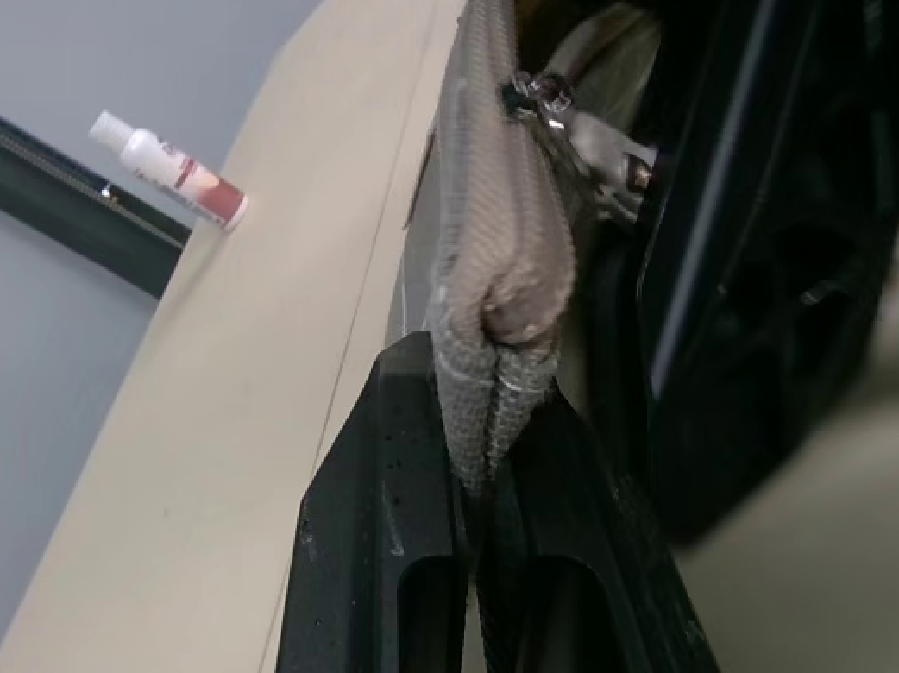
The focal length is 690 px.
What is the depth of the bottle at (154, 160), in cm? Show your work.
Real span ≈ 14.2 cm
Endpoints: (95, 121), (241, 217)
Span in the image = √((241 − 95)² + (217 − 121)²) = 175 px
Distance from the camera = focal length × real span / span in the image = 690 × 14.2 / 175 = 56.0 cm
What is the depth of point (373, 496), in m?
0.06
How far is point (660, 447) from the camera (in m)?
0.08
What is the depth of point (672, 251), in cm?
8.0
